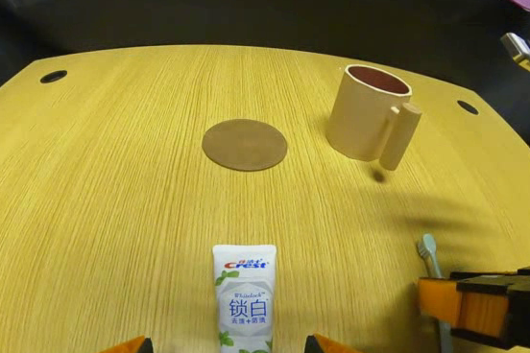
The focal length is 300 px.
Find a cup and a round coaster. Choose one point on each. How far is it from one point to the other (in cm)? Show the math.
Cup: pixel (371, 113), depth ~ 25.8 cm
Round coaster: pixel (245, 145), depth ~ 30.6 cm
Difference in the image plane ~ 12.5 cm
Depth difference = 30.6 - 25.8 = 4.8 cm
Straight-line distance = sqrt(difference in the image plane**2 + depth difference**2) = sqrt(12.5**2 + 4.8**2) = 13.4 cm
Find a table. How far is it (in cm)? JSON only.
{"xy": [24, 253], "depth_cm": 20.5}
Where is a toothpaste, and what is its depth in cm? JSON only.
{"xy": [245, 343], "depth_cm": 16.4}
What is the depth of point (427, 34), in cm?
45.5
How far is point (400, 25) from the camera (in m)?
0.450
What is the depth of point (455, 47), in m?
0.469
